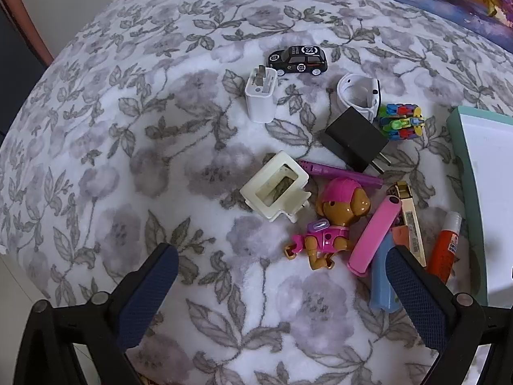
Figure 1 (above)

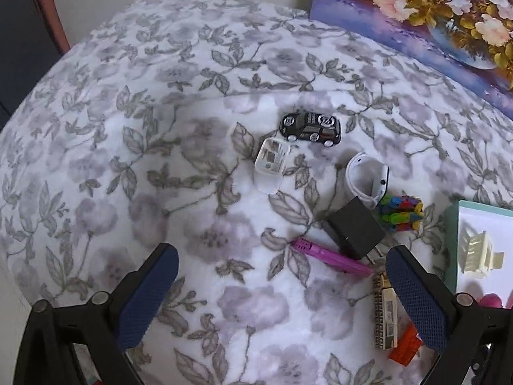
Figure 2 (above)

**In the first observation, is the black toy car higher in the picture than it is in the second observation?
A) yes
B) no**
A

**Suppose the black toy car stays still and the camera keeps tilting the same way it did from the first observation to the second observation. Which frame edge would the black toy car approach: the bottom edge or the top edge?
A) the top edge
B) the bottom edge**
B

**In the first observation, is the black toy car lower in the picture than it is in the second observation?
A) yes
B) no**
B

